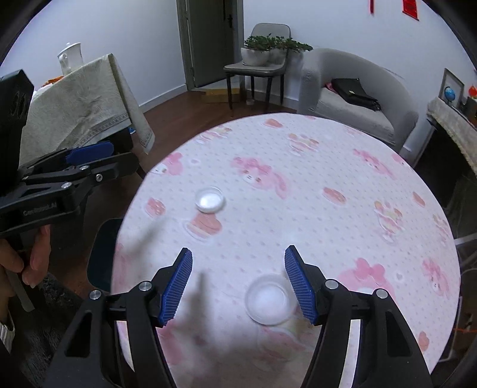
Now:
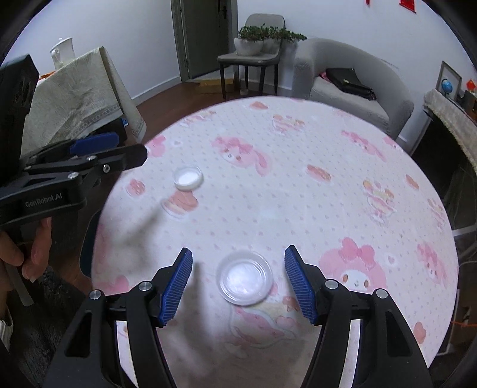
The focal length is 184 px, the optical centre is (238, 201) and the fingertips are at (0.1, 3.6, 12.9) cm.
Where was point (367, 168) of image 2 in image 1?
[378, 188]
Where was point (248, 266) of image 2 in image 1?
[273, 289]
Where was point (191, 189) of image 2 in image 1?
[214, 212]
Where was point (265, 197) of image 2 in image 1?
[286, 220]
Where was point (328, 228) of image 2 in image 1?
[343, 249]
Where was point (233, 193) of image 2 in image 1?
[256, 216]
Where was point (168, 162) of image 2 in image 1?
[187, 182]
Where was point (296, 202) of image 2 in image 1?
[315, 225]
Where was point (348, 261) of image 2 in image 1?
[361, 280]
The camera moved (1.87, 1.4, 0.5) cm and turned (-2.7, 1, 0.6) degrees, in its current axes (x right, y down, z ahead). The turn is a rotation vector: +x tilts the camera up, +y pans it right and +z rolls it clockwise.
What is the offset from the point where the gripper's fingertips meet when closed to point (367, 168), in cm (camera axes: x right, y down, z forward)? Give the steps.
In image 1: (378, 188)
Lens distortion: too large to triangulate
Estimated depth ≈ 19.5 cm
Right of the camera ≈ 17.0 cm
Down from the camera ≈ -4.4 cm
From the fingertips = (right, down, depth) - fingertips = (17.0, -4.4, 19.5) - (0.1, 3.6, 12.9) = (16.9, -8.0, 6.6) cm
Between the fingers? no
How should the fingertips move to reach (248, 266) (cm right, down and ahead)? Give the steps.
In image 1: (273, 289)
Lens distortion: too large to triangulate
Estimated depth ≈ 13.3 cm
Right of the camera ≈ 0.8 cm
Down from the camera ≈ 4.9 cm
From the fingertips = (right, down, depth) - fingertips = (0.8, 4.9, 13.3) - (0.1, 3.6, 12.9) = (0.7, 1.3, 0.4) cm
Between the fingers? maybe
